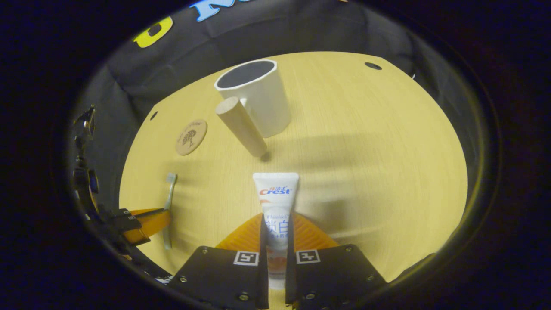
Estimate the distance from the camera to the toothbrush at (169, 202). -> ~7.4 in
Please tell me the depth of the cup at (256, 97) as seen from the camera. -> ~4.9 in
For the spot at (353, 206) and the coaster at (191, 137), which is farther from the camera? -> The coaster at (191, 137)
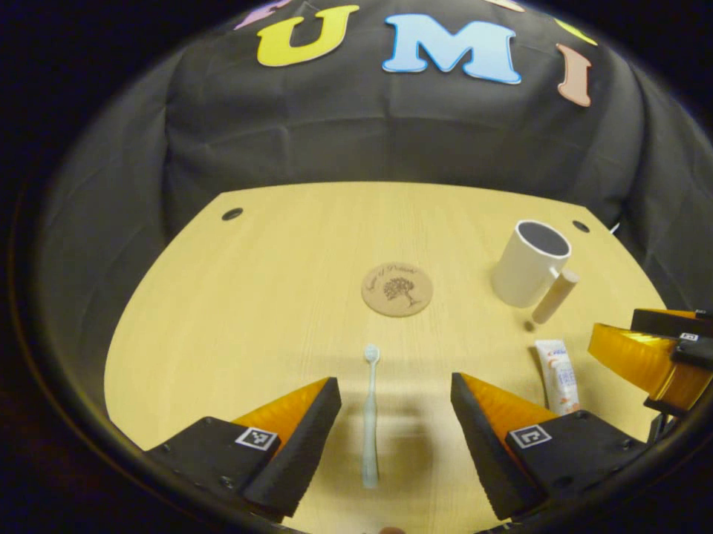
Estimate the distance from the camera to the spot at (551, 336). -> ~9.4 in
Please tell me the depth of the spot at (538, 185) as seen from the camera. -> ~24.8 in
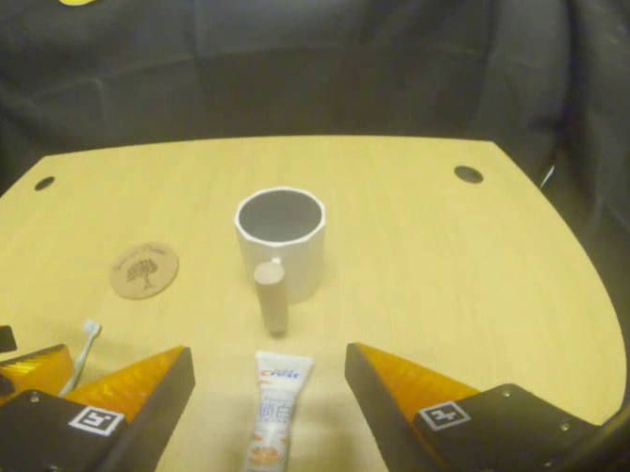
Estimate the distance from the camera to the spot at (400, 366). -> ~5.0 in
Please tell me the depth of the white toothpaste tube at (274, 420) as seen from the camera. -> ~7.3 in
